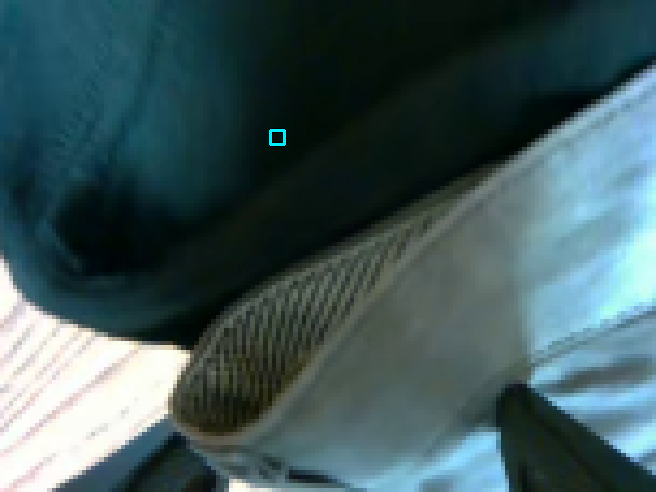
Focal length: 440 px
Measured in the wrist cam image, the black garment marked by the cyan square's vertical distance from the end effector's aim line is 6 cm up.
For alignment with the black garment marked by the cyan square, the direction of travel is left.
